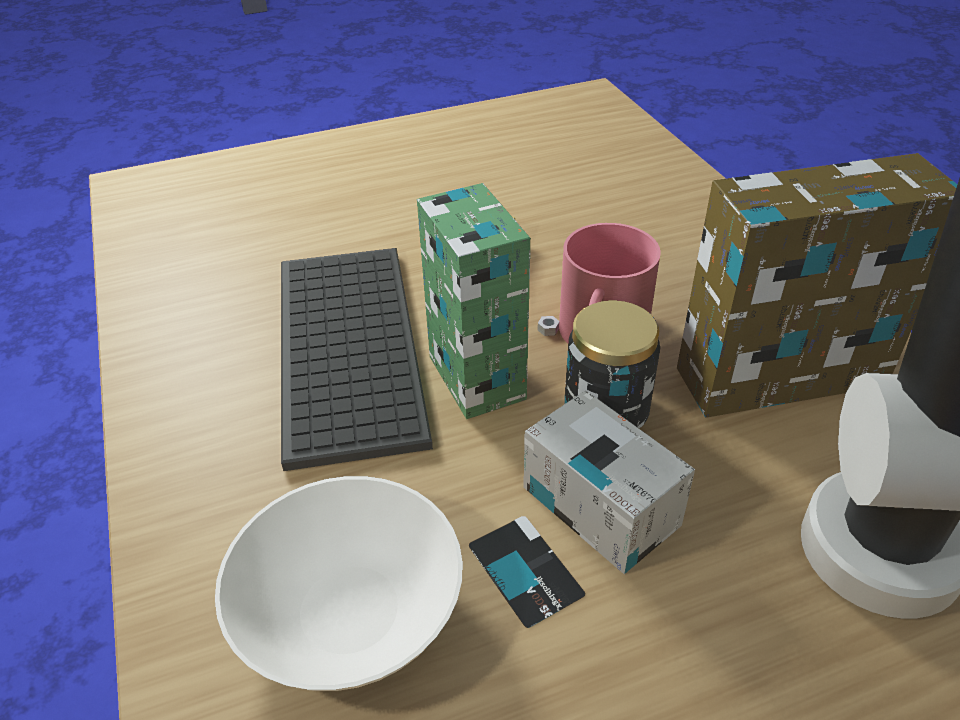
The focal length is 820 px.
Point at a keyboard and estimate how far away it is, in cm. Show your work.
Pixel: (348, 362)
Endpoints: (281, 366), (414, 346)
Apparent size = √((414 - 281)² + (366 - 346)²) = 134 px
Real size ≈ 12.9 cm
Distance from the camera = focal length × real size / apparent size = 820 × 12.9 / 134 = 78.9 cm
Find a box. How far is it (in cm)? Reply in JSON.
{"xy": [476, 297], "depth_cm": 66.4}
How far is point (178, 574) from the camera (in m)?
0.637
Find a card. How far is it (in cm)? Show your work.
Pixel: (526, 571)
Endpoints: (499, 588), (552, 551)
Apparent size = √((552 - 499)² + (588 - 551)²) = 65 px
Real size ≈ 5.2 cm
Distance from the camera = focal length × real size / apparent size = 820 × 5.2 / 65 = 65.6 cm
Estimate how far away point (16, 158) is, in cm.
253.5
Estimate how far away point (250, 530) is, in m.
0.607
